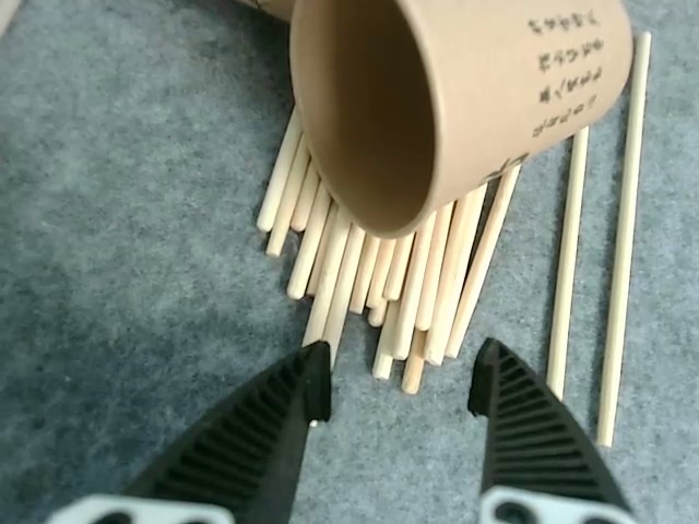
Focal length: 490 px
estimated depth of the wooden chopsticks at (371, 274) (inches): 6.6
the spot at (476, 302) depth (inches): 7.2
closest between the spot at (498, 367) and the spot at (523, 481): spot at (523, 481)
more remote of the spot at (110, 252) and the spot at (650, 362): spot at (650, 362)
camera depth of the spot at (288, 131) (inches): 7.1
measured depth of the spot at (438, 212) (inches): 7.1
